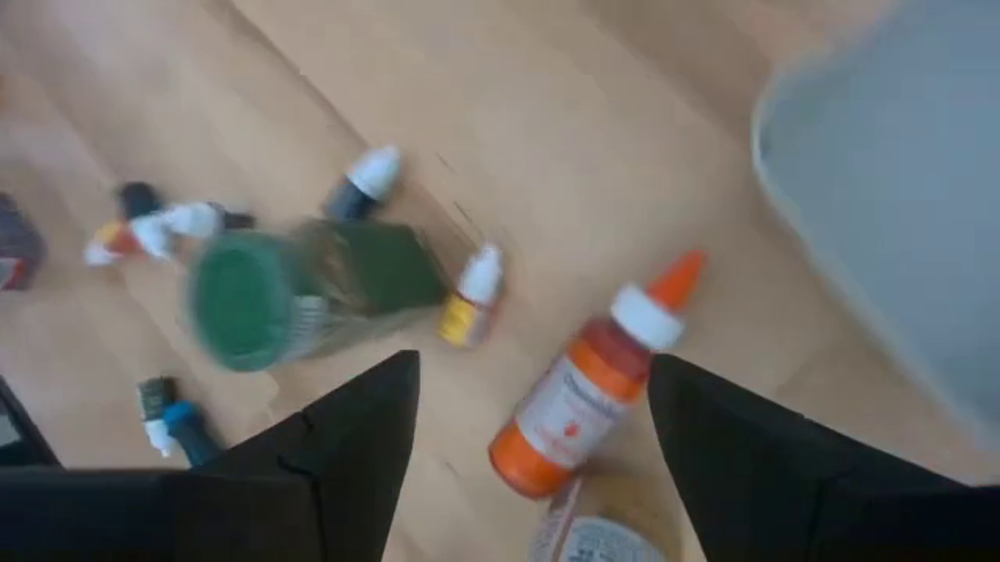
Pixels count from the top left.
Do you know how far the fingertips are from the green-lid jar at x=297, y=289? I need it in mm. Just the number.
83
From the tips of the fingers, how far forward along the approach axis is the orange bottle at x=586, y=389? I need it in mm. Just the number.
74
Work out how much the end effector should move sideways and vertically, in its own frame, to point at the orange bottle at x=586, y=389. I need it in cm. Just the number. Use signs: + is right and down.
2.4, 5.2
